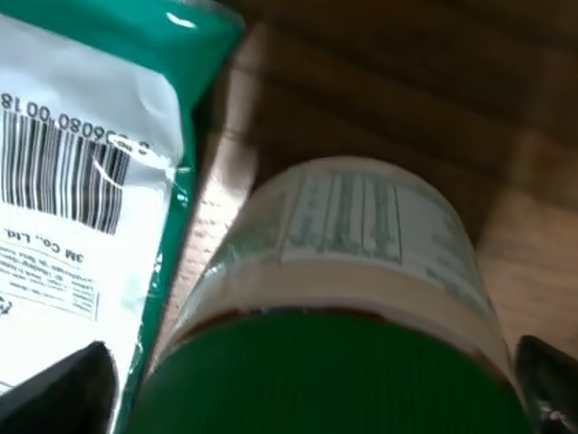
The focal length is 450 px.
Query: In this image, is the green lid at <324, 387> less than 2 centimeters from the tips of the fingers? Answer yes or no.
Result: No
